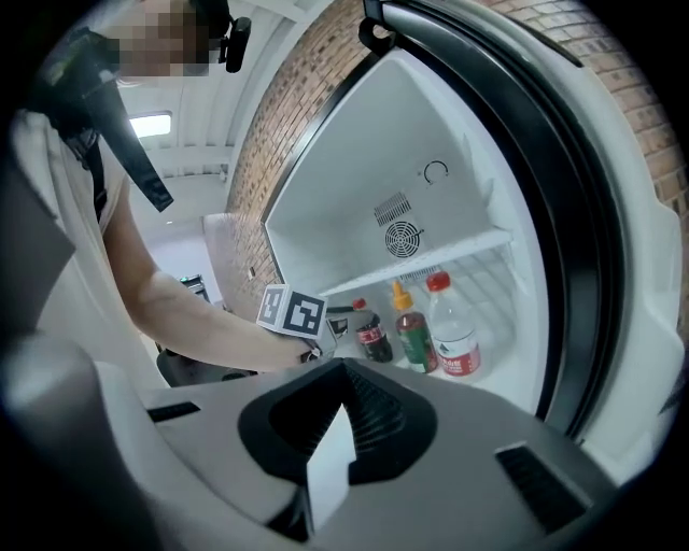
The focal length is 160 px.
Which has the lower depth value, the point at (252, 203) or the point at (366, 216)? Tell me briefly.

The point at (366, 216) is in front.

The point at (225, 229) or the point at (266, 272), farther from camera? Tell me briefly.

The more distant is the point at (225, 229).

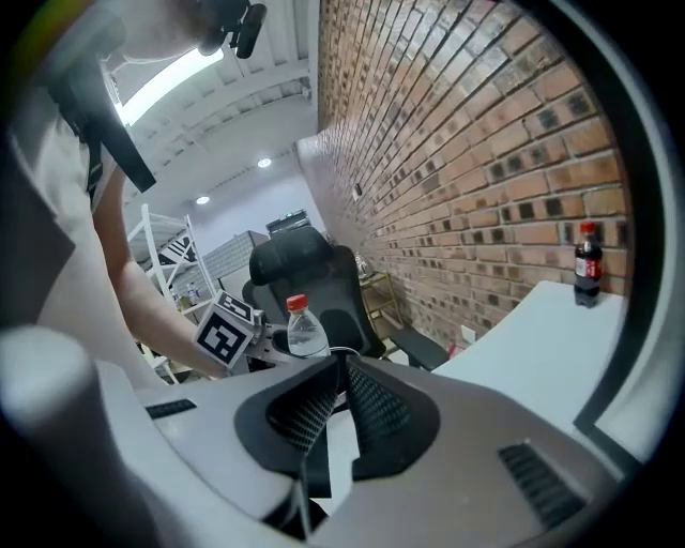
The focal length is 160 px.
Which has the lower depth value, the point at (359, 311) or the point at (224, 196)? Tell me briefly.

The point at (359, 311) is in front.

The point at (313, 275) or the point at (225, 227), farther from camera? Tell me briefly.

The more distant is the point at (225, 227).

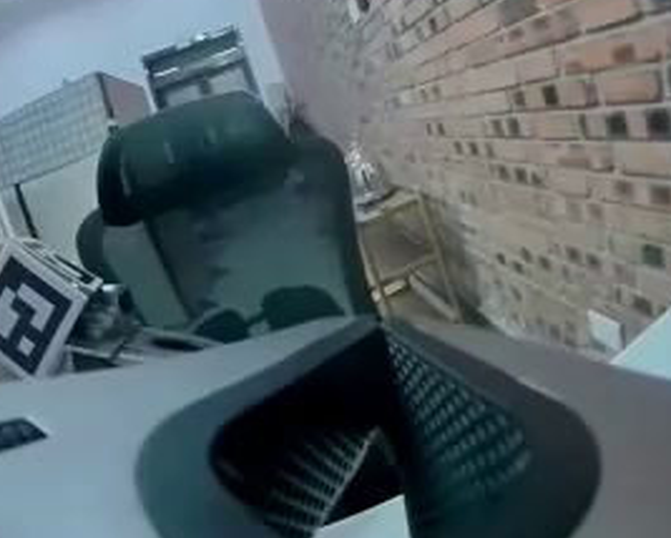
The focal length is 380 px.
Which has the lower depth value, the point at (106, 343) or the point at (395, 290)? Tell me briefly.

The point at (106, 343) is in front.

The point at (111, 31) or the point at (410, 36), farther from camera? Tell me briefly.

The more distant is the point at (111, 31).

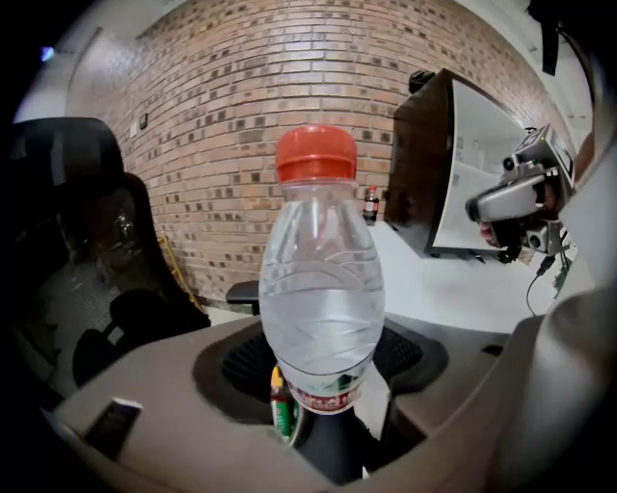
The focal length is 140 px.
Which has the lower depth value, the point at (418, 313) or the point at (384, 126)? Tell me briefly.

The point at (418, 313) is in front.

The point at (432, 143) or the point at (186, 274), farther from camera? Tell me briefly.

The more distant is the point at (186, 274).

